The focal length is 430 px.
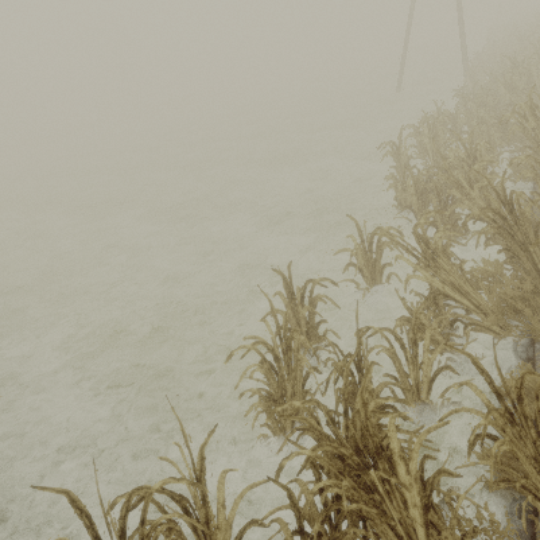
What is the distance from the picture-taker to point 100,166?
2882 centimetres

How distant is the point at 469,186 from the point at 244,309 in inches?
175

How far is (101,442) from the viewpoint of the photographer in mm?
5734

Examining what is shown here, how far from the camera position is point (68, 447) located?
18.8 feet

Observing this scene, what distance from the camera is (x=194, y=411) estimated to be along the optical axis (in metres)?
6.00

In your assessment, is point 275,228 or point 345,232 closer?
point 345,232

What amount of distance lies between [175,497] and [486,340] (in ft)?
14.7

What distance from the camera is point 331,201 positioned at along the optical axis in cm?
1232

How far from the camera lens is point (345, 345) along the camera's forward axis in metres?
6.61

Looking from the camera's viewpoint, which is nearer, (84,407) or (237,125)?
(84,407)

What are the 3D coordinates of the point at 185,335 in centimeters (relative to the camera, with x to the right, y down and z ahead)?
(-153, 112, 780)

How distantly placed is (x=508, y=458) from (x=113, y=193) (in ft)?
65.6

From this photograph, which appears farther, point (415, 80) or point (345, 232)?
point (415, 80)

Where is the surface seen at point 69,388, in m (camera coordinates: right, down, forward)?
(-3.16, 1.81, 6.87)

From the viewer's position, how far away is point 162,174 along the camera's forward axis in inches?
859

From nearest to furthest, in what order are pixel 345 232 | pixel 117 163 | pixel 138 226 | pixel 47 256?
pixel 345 232, pixel 47 256, pixel 138 226, pixel 117 163

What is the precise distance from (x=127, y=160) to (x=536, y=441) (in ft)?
94.9

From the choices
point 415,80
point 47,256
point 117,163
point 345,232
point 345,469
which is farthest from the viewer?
point 415,80

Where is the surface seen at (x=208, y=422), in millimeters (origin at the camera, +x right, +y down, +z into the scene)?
(-815, 1905, 5775)

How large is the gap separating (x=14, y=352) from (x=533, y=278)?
8.61 meters
